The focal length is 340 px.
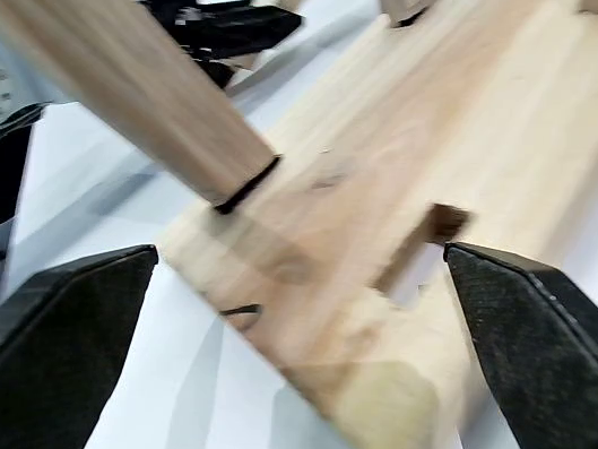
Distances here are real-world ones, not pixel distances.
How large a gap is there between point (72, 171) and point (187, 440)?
13.27 inches

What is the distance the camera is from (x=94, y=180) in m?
0.319

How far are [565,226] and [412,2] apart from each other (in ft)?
0.546

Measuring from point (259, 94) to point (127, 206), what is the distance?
0.452 feet

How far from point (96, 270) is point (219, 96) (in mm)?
101

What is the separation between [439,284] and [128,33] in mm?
136

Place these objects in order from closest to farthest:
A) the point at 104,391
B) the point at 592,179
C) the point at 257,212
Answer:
the point at 104,391, the point at 592,179, the point at 257,212

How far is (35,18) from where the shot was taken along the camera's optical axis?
0.357ft

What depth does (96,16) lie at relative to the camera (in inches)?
4.65

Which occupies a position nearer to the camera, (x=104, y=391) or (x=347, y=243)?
(x=104, y=391)

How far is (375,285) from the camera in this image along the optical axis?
0.357 ft

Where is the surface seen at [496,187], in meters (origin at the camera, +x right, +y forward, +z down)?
(0.063, 0.113, -0.012)

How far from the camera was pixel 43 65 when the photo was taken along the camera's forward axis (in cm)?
11.4

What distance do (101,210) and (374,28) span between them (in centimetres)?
24.4

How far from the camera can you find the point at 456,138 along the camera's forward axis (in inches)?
5.22

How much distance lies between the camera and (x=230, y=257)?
0.491 feet

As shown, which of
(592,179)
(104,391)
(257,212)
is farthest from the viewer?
(257,212)

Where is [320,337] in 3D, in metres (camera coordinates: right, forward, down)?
(0.007, 0.104, 0.035)

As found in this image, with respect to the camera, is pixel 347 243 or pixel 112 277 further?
pixel 347 243

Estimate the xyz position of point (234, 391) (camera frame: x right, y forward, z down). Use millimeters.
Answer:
(-23, 121, 60)

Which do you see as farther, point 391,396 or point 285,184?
point 285,184

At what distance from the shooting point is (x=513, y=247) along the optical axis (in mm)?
100

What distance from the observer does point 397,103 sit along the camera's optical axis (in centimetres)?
16.4
